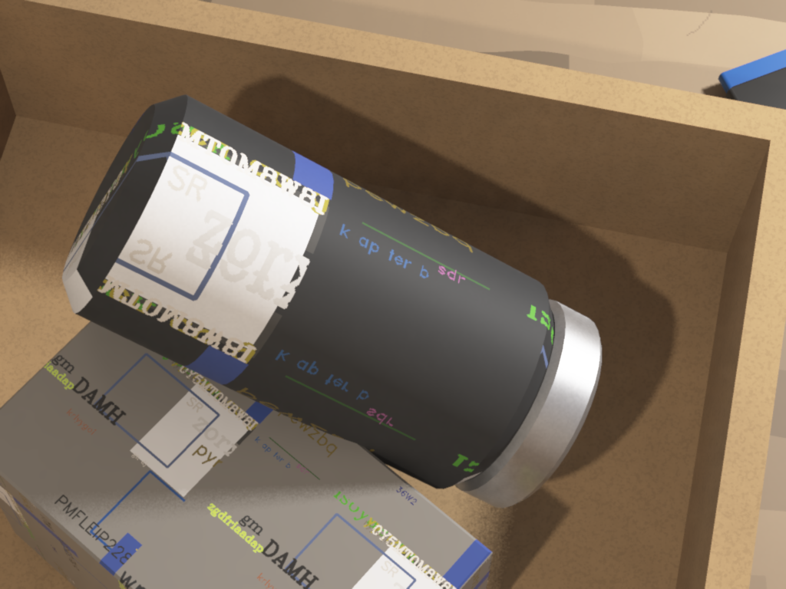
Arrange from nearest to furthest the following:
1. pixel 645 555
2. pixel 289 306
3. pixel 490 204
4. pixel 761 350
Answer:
pixel 289 306
pixel 761 350
pixel 645 555
pixel 490 204

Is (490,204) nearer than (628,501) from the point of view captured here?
No

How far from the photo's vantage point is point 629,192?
1.878ft

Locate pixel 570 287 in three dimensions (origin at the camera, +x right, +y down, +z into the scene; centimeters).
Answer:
(5.7, -0.2, 58.8)

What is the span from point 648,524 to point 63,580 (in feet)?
0.574

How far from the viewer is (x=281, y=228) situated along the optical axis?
1.486 feet

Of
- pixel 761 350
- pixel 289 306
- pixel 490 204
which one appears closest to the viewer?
pixel 289 306

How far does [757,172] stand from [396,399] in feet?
0.483

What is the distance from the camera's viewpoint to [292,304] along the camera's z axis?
1.489 ft

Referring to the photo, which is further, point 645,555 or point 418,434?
point 645,555

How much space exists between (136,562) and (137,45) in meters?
0.169

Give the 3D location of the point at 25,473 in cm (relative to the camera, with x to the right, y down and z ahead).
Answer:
(-9.5, 4.6, 47.7)

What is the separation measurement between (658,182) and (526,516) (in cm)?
10.9

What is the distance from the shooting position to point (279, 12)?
635 mm

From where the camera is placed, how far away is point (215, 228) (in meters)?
0.447

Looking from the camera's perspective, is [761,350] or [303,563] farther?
[761,350]

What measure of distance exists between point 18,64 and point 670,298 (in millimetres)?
219

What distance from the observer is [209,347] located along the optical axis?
46.0cm

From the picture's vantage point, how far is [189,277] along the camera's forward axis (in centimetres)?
44.8

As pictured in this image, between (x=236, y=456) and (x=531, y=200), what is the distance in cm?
15.7

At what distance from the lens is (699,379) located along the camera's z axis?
574 mm

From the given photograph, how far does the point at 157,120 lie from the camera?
45.6 centimetres

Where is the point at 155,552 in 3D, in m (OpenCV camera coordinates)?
(-0.060, 0.066, 0.469)
